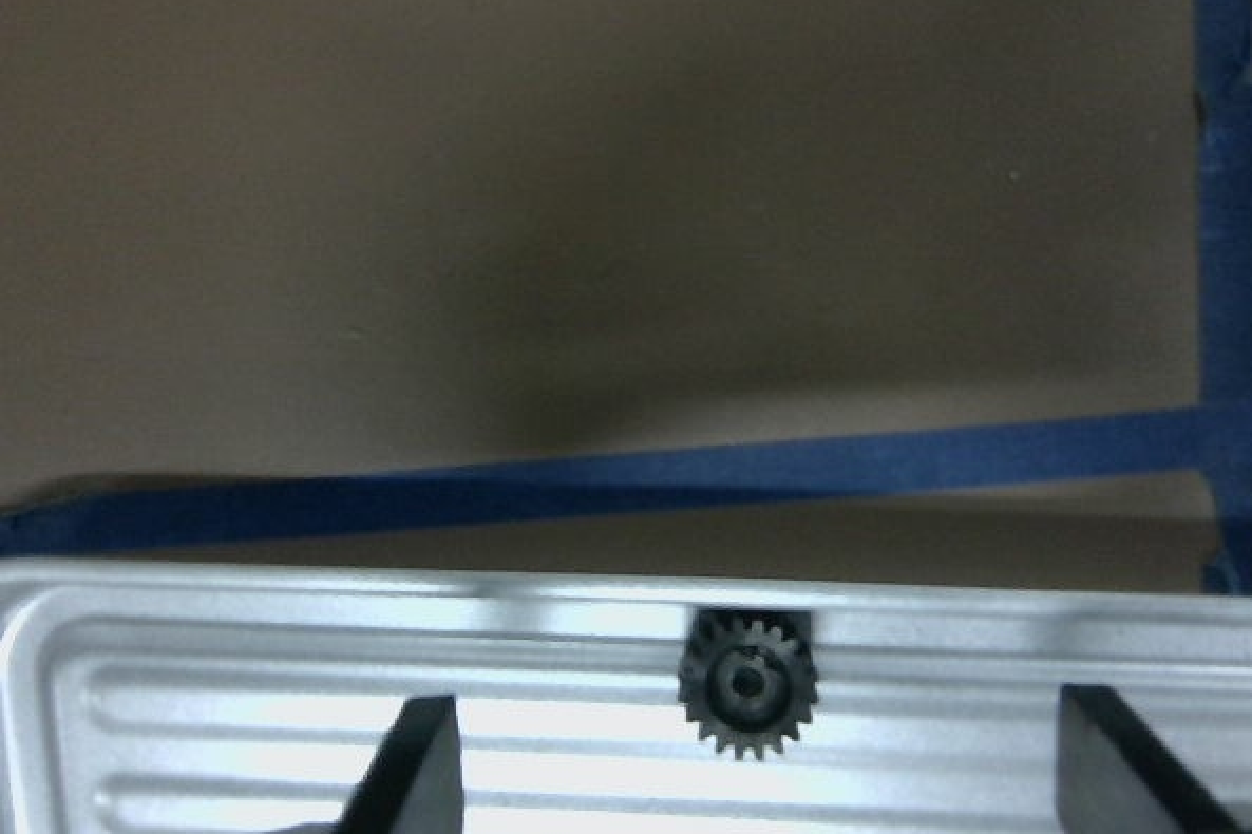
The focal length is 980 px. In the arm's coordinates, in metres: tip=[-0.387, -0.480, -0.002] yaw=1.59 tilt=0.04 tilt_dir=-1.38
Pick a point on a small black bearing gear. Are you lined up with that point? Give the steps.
Small black bearing gear: pixel (748, 676)
Where the gripper would land: (752, 714)
Error right in the picture ≈ -0.001 m
Error up in the picture ≈ 0.010 m
Picture right, in the arm's axes = (cos(yaw), sin(yaw)) = (cos(1.59), sin(1.59)) = (-0.019, 1.000)
Picture up, in the arm's axes = (-sin(yaw), cos(yaw)) = (-1.000, -0.019)
Move = error right × picture right + error up × picture up = -0.001 × (-0.019, 1.000) + 0.010 × (-1.000, -0.019) = (-0.010, -0.001) m
Goal = tip + move = (-0.387, -0.480) + (-0.010, -0.001) = (-0.397, -0.481) m
Distance to move = √((-0.010)² + (-0.001)²) = 0.010 m
Lined up (within 0.02 m)? 0.010 < 0.02, so yes
